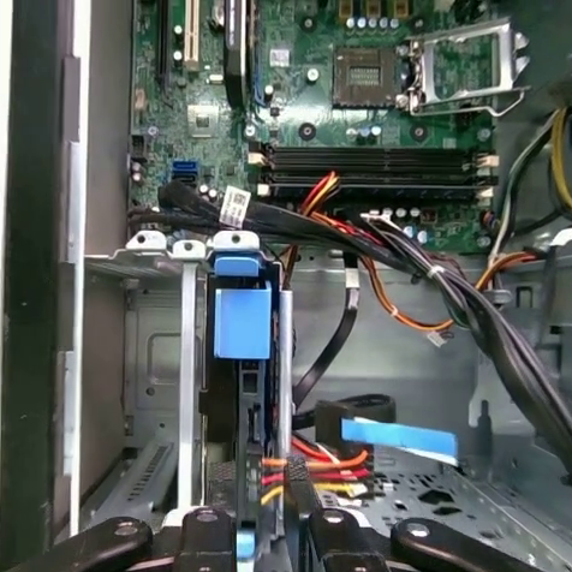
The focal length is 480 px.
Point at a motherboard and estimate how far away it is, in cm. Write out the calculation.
Location: (262, 96)
Opposite edges: (131, 126), (493, 126)
Span in the image = 493 - 131 = 362 px
Real span ~ 24.3 cm
Distance = focal length * real span / span in the image = 480 * 24.3 / 362 = 32.2 cm
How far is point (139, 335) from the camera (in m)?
0.334
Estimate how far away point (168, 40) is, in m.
0.320
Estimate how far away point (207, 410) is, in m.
0.184
